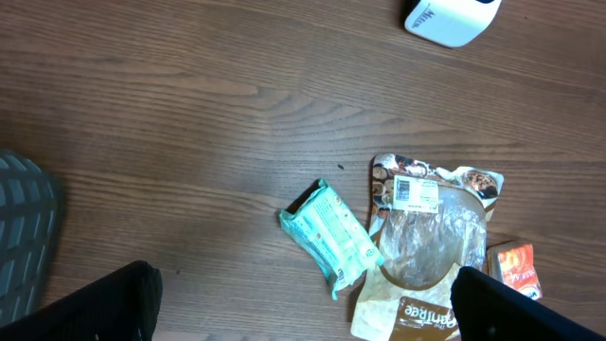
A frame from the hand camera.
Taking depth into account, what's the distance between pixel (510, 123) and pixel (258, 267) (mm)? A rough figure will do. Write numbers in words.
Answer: three hundred eighty-eight millimetres
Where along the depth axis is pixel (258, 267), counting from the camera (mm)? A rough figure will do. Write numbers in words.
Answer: three hundred fifty-two millimetres
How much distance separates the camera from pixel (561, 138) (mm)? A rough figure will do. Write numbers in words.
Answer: four hundred thirty-nine millimetres
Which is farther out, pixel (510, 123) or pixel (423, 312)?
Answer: pixel (510, 123)
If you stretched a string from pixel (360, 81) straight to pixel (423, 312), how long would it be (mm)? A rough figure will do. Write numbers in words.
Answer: two hundred seventy-six millimetres
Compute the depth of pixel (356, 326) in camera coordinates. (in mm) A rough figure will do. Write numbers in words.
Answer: three hundred fifty-four millimetres
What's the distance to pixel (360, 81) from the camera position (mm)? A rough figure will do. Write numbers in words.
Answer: three hundred eighty-one millimetres
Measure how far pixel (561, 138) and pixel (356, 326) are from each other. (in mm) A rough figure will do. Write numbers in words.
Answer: three hundred ninety-four millimetres
